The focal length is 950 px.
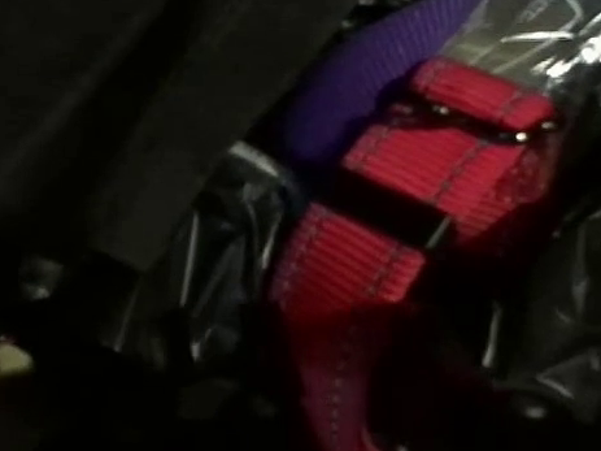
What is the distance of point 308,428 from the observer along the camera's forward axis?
0.138 m

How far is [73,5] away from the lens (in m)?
0.127

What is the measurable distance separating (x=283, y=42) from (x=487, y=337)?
2.22 inches

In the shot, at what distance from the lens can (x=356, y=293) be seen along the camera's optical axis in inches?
5.51

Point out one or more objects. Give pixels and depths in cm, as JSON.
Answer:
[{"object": "pink-red strap", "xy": [364, 255], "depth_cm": 14.0}]

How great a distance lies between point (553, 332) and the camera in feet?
0.549

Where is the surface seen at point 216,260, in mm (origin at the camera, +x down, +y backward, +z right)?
(5, -147, -13)

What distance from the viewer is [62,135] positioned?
0.137m

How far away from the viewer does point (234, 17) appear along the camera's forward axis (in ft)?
0.427

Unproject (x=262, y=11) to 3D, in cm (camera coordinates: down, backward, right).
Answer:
(-2.9, -13.0, -0.5)

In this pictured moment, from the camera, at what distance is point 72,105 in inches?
5.32

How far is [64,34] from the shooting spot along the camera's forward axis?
12.9 cm
